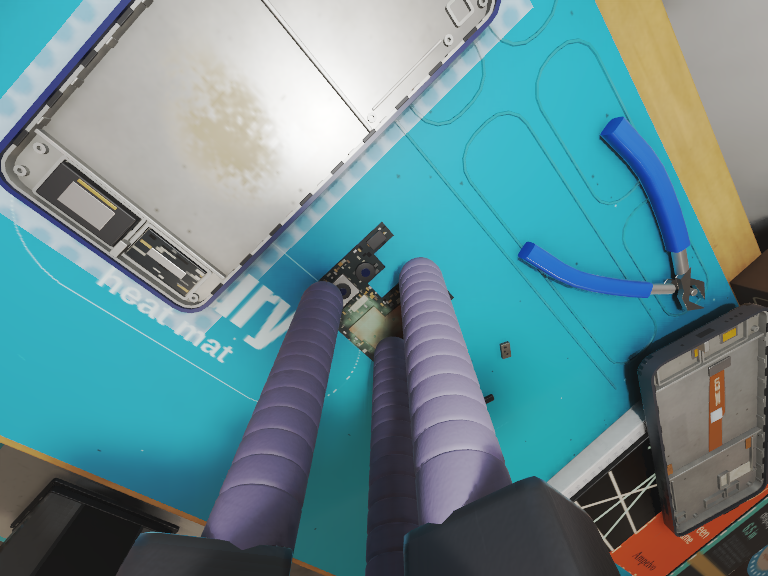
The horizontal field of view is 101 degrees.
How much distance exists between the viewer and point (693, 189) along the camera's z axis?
165 millimetres

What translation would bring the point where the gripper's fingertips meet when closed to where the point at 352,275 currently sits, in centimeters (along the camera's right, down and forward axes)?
(-1.2, -1.2, -0.1)

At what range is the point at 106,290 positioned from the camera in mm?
124

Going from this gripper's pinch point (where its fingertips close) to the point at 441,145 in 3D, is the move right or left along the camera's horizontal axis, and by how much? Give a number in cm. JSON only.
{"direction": "right", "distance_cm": 2.6}

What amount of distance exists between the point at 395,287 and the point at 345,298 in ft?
0.077

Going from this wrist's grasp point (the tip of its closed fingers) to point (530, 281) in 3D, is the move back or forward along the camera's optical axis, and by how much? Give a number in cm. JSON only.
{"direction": "forward", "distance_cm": 1.9}

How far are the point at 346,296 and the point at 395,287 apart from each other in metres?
0.023

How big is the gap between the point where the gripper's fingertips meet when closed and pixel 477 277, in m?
0.050

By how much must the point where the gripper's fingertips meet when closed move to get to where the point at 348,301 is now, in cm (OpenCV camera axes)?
(-1.3, -0.1, 0.1)

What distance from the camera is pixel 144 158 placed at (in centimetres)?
11.0

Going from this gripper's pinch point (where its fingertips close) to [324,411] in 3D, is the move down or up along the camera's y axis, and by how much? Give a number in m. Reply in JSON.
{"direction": "down", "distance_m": 0.056}

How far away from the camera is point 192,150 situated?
111 mm

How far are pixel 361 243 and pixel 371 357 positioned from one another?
0.184 feet

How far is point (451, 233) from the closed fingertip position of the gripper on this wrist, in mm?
45

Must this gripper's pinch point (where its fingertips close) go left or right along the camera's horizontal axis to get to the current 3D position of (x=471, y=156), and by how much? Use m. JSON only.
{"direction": "right", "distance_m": 0.039}

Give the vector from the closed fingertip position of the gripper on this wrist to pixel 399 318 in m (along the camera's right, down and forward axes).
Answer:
(0.010, 0.008, 0.009)

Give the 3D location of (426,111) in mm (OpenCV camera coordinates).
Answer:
(17, -69, 126)

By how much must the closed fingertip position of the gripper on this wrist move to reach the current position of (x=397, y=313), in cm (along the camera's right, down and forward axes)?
(0.9, 0.5, 0.8)

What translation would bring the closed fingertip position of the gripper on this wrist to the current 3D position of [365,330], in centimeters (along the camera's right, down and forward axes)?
(-0.6, 1.3, 0.7)

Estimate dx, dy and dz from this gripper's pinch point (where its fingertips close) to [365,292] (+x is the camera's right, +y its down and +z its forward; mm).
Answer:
(-6, -5, 3)
